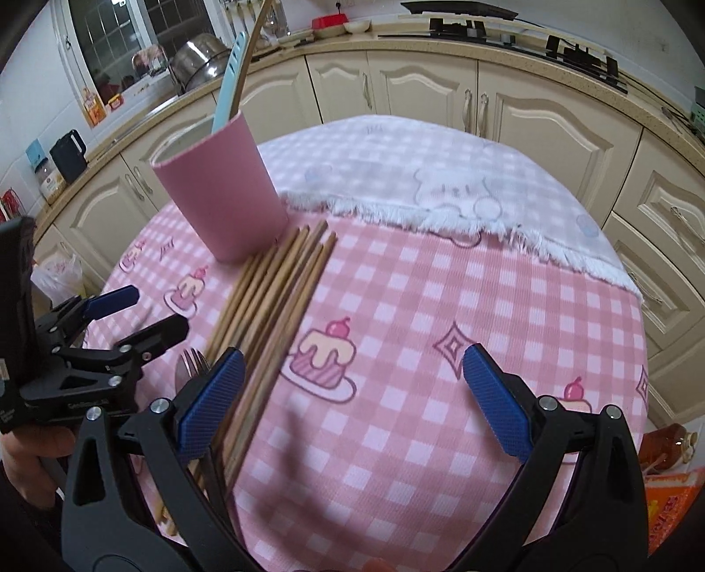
### The surface at 545,220 is how far from the camera (cm)?
Roughly 18.5 cm.

### Locate any chopsticks with one point. Write "skip" for anything that's not in the picture.
282,299

